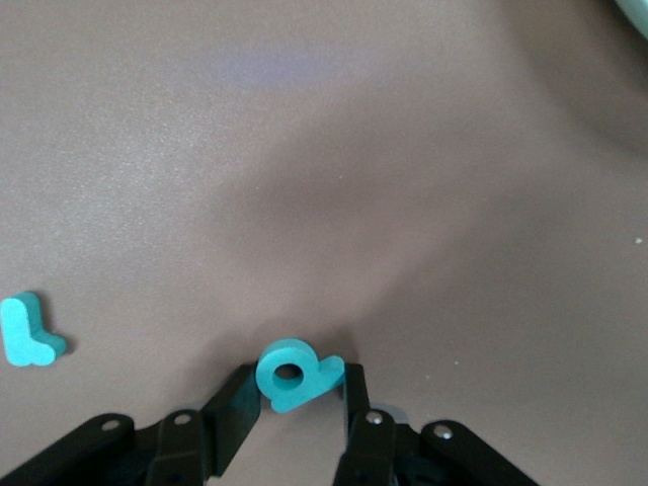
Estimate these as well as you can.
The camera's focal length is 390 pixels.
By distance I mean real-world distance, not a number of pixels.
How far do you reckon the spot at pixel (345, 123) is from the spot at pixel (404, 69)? roughly 2.8 cm
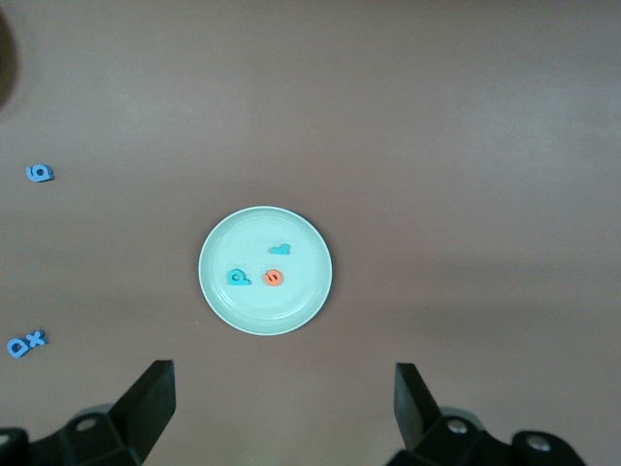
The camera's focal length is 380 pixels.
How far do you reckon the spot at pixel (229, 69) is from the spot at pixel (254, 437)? roughly 58.9 cm
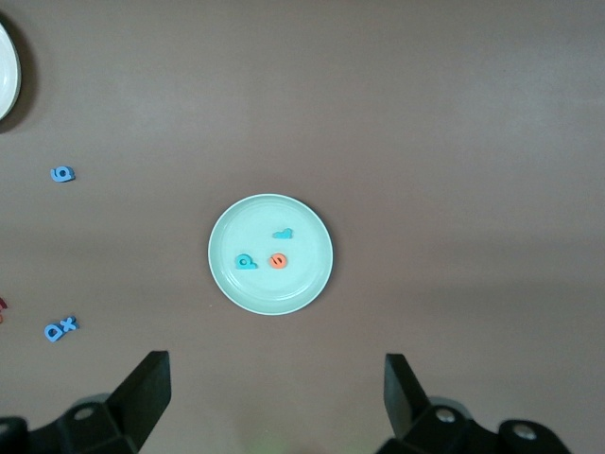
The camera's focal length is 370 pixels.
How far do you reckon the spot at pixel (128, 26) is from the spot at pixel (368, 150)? roughly 41.2 cm
